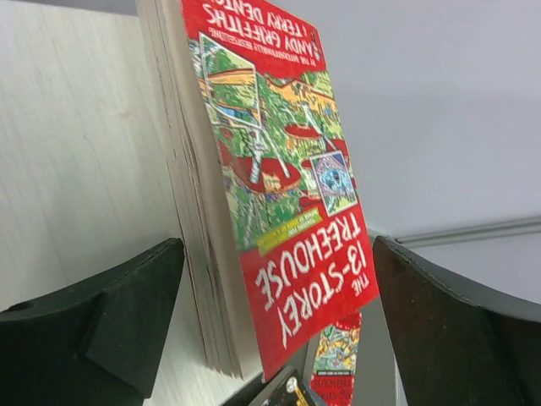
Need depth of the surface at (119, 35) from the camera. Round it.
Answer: 16 centimetres
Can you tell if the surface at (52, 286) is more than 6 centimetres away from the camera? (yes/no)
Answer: yes
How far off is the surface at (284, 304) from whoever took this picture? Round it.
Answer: 16 centimetres
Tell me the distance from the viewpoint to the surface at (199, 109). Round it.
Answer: 15 centimetres
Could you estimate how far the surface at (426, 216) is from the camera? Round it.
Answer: 78 centimetres
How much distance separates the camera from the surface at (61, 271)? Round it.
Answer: 13 centimetres
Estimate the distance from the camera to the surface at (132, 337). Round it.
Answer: 10 centimetres
